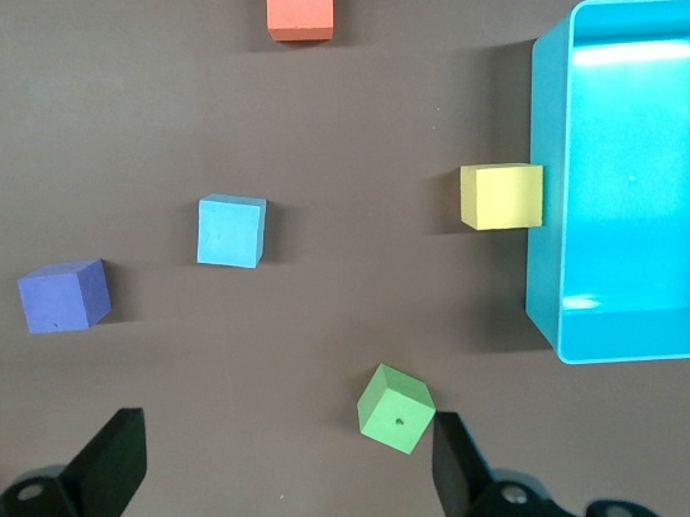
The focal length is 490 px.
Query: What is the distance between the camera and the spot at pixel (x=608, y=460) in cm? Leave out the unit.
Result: 62.0
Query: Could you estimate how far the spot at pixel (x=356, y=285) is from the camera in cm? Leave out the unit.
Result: 55.4
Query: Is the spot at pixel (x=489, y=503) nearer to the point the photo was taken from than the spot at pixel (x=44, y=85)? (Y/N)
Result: Y
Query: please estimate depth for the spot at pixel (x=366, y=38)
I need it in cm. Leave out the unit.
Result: 49.2
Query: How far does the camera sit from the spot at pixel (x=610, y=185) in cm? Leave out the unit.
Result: 53.4
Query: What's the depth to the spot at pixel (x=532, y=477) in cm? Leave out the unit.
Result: 62.1
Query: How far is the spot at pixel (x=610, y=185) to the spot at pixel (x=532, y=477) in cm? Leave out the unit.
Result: 36.6
